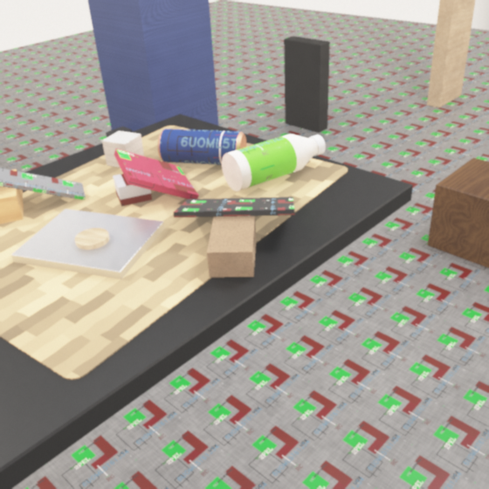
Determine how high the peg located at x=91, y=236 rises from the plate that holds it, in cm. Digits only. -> 0.6
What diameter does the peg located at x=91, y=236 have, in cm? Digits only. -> 4.2
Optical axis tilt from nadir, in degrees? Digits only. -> 58
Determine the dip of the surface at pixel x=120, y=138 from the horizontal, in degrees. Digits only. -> 1
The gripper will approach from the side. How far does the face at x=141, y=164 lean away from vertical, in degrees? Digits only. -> 62
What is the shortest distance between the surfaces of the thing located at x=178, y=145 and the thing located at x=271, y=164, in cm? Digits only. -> 2.1
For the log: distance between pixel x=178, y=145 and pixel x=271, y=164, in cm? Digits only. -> 16.3
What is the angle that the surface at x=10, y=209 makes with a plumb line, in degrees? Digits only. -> 0
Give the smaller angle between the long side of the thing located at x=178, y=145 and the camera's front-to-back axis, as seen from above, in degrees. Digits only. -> 75
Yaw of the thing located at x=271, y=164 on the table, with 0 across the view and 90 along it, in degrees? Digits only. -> 33
